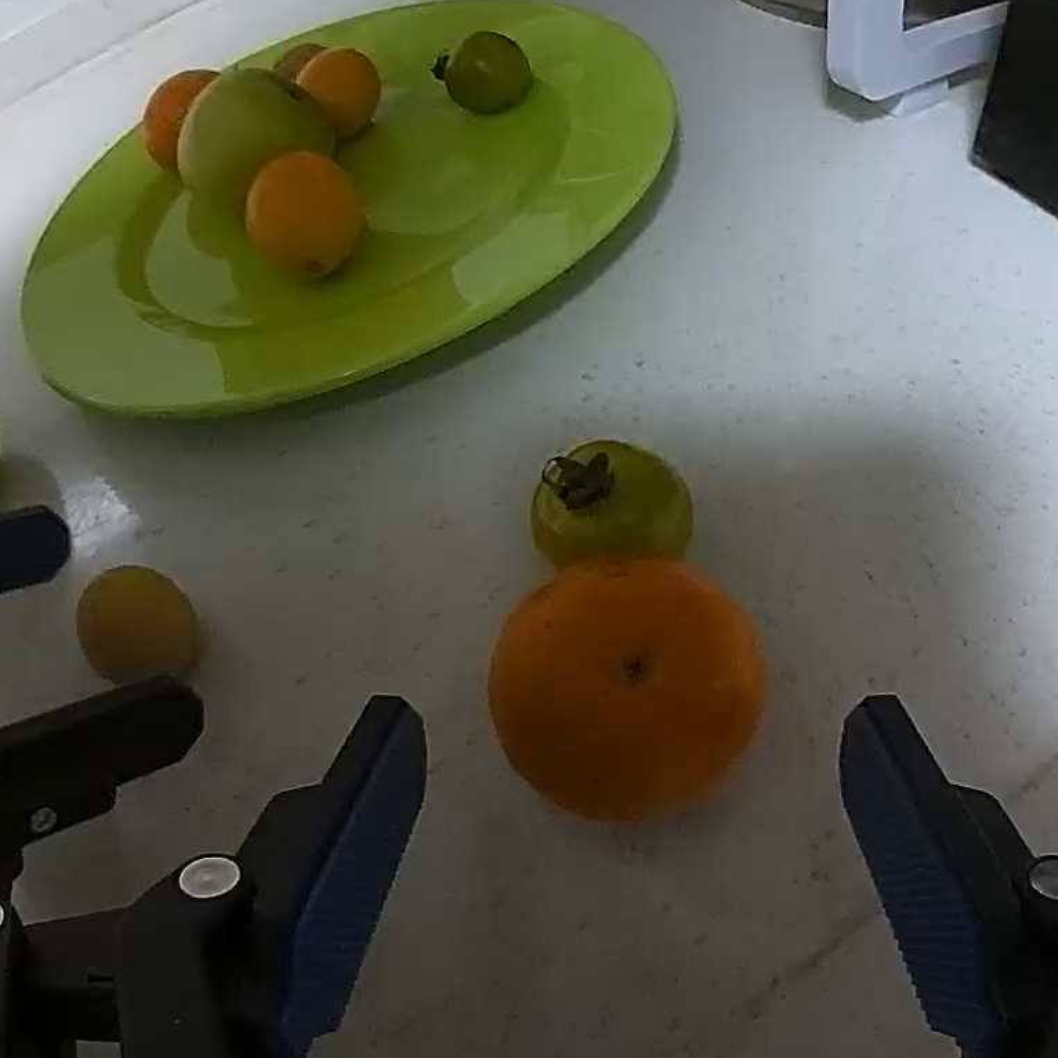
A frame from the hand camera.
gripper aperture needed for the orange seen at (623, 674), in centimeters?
4.1
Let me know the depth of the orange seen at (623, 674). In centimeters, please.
11.8
